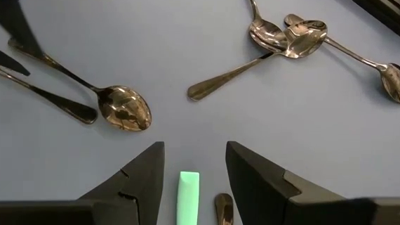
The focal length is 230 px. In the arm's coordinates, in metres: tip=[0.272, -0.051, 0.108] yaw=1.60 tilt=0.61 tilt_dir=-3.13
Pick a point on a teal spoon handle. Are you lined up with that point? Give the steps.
Teal spoon handle: at (189, 199)
Where the gripper would land if lowered straight down: (189, 165)
Gap right in the image ≈ 0.000 m
Gap up in the image ≈ -0.032 m
Image right, in the arm's axes = (cos(yaw), sin(yaw)) = (cos(1.60), sin(1.60)) = (-0.029, 1.000)
Image up, in the arm's axes = (-sin(yaw), cos(yaw)) = (-1.000, -0.029)
Move = gap right × image right + gap up × image up = 0.000 × (-0.029, 1.000) + (-0.032) × (-1.000, -0.029) = (0.032, 0.001) m
New position = tip + move = (0.272, -0.051) + (0.032, 0.001) = (0.304, -0.050) m
Length of the move = √(0.032² + 0.001²) = 0.032 m
Lined up (within 0.02 m)? 0.032 ≥ 0.02, so no
